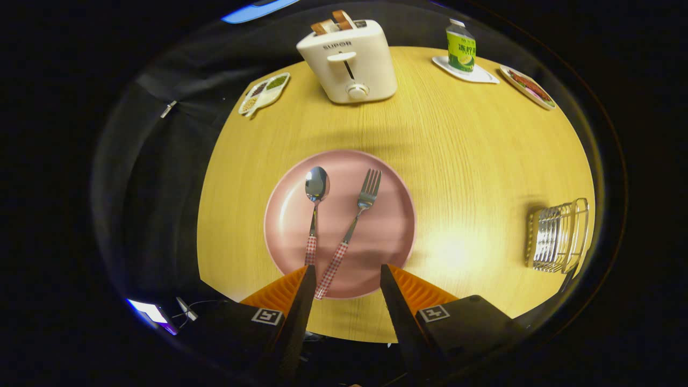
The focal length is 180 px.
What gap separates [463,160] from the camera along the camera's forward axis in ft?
0.68

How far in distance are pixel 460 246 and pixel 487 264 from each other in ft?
0.19

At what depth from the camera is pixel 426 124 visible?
0.764ft

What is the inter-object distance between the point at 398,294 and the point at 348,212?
0.500 ft

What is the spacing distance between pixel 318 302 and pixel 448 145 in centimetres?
33.7

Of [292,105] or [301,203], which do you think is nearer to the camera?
[301,203]

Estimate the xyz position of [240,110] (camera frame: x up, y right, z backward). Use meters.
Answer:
(0.319, -0.332, -0.399)

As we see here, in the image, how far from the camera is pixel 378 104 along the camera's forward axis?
0.27m

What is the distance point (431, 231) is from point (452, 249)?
41 millimetres

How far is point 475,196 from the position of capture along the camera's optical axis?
19.4 cm

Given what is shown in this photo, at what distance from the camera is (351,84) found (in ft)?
0.72

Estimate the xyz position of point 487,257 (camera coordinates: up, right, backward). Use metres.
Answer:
(-0.089, 0.192, -0.173)

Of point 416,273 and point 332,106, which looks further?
point 332,106

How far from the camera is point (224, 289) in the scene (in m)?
0.29

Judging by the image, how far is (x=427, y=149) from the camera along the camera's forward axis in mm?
227

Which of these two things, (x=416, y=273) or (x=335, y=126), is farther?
(x=335, y=126)

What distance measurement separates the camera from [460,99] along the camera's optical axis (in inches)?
8.65

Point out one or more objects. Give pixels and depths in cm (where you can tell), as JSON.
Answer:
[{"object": "plate", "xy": [387, 236], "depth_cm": 21.3}, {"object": "toaster", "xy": [349, 62]}, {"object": "spoon", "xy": [316, 198], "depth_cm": 24.8}, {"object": "fork", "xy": [352, 228], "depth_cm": 22.7}, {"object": "wire cutlery holder", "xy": [556, 236]}, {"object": "bottle", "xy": [460, 48]}]
